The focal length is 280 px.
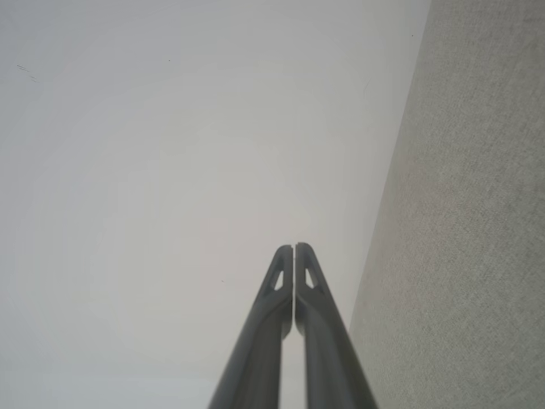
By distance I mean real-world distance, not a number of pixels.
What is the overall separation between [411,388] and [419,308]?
88 millimetres

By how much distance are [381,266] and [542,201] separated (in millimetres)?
252

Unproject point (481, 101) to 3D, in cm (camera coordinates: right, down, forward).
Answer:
(14.6, -7.2, 18.4)

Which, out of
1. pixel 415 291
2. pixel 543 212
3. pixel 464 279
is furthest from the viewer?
pixel 415 291

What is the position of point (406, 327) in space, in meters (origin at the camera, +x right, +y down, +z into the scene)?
(0.142, 0.131, 0.287)

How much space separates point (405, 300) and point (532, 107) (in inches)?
8.53

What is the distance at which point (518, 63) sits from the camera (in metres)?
0.152

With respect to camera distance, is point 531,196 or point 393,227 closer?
point 531,196

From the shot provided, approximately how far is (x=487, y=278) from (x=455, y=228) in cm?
4.7

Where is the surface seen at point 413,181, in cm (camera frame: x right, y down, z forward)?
(14.9, -2.4, 28.5)

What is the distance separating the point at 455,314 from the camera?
0.670 ft

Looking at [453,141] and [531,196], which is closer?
[531,196]

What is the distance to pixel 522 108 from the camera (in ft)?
0.490

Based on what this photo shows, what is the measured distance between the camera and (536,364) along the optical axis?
13.7cm

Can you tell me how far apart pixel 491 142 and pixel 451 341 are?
0.503 ft

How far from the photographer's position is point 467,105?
0.200 meters

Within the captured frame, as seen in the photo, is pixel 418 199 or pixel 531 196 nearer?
pixel 531 196

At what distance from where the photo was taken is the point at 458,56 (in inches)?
8.42

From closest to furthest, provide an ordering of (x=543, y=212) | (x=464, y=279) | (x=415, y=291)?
1. (x=543, y=212)
2. (x=464, y=279)
3. (x=415, y=291)

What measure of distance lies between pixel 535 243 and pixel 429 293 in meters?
0.118

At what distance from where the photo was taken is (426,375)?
246 millimetres

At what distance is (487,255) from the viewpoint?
0.571 ft

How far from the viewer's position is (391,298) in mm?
332
